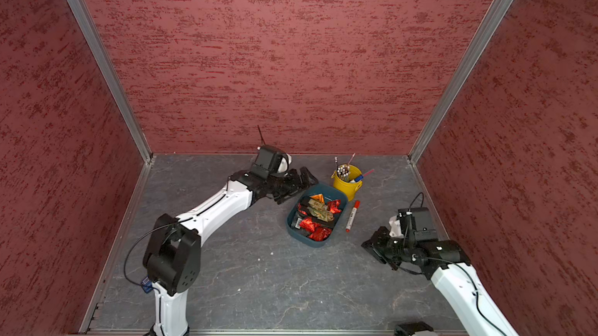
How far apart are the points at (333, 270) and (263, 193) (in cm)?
41.2
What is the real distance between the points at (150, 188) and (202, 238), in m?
0.707
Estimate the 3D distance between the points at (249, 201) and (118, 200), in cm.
65.8
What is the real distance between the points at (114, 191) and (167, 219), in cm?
63.9
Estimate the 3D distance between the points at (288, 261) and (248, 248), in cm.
14.4
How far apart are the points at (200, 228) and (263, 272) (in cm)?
45.5
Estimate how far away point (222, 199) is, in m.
0.588
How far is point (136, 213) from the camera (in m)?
1.050
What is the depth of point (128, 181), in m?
1.118
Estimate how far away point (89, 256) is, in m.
0.879
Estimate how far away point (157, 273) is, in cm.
51.6
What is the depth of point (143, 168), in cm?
125.4
